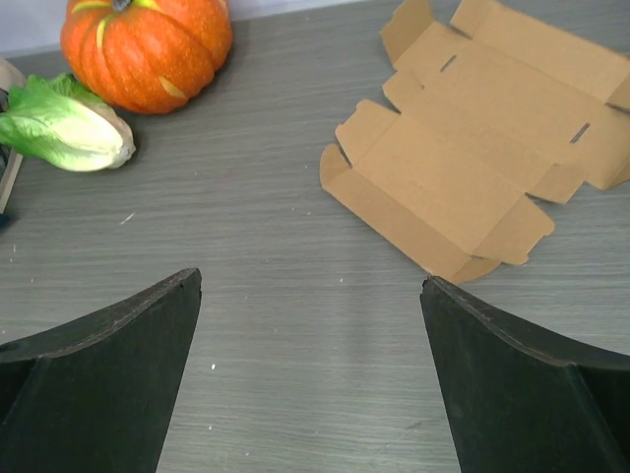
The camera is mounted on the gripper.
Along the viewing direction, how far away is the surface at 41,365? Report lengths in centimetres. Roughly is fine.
6 centimetres from the camera.
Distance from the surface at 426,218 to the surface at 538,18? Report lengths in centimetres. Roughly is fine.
Estimated: 30 centimetres.
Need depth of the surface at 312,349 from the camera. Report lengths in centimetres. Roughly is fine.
The surface at 312,349 sits about 41 centimetres away.
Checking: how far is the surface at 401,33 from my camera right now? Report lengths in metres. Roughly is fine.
I'd estimate 0.49 metres.
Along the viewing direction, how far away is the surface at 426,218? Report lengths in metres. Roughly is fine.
It's about 0.43 metres away.
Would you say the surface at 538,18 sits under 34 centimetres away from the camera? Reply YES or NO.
NO
